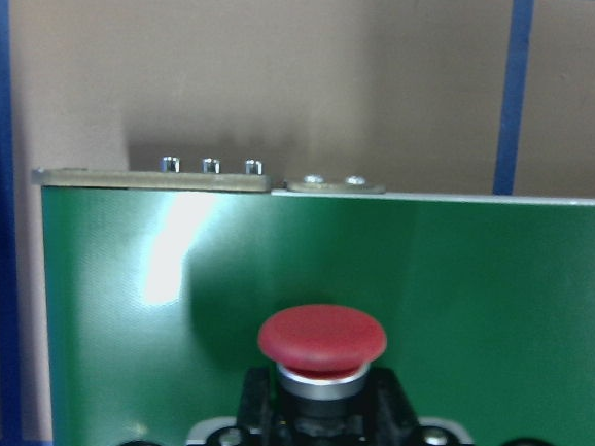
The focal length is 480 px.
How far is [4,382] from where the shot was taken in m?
0.24

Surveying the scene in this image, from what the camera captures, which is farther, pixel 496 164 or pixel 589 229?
pixel 496 164

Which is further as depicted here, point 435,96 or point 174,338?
point 435,96

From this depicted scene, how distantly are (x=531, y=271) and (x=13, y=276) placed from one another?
0.23m

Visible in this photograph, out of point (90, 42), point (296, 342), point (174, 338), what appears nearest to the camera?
point (296, 342)

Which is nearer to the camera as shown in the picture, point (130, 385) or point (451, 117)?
point (130, 385)

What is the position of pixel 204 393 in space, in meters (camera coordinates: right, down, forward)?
(-0.033, 0.061, 0.171)

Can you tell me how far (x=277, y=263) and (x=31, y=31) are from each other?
6.32 inches

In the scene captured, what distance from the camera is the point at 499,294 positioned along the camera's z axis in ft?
0.56

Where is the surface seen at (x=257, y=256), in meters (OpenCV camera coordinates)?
(-0.014, 0.012, 0.165)

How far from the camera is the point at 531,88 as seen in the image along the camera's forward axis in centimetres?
22.8

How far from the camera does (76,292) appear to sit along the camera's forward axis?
0.534 ft

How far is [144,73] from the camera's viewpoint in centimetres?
22.0

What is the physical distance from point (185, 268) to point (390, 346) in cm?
7.8

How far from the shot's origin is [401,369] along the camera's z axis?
17.3 cm

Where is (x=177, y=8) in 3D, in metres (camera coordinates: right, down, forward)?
(-0.055, -0.097, 0.216)

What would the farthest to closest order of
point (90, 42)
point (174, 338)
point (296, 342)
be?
point (90, 42)
point (174, 338)
point (296, 342)

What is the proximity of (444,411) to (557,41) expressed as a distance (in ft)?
0.58

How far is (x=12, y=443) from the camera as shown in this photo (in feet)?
0.79

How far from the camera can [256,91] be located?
0.732ft

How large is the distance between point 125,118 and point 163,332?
0.11 m

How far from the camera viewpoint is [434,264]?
168mm

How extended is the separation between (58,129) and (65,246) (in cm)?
8.7
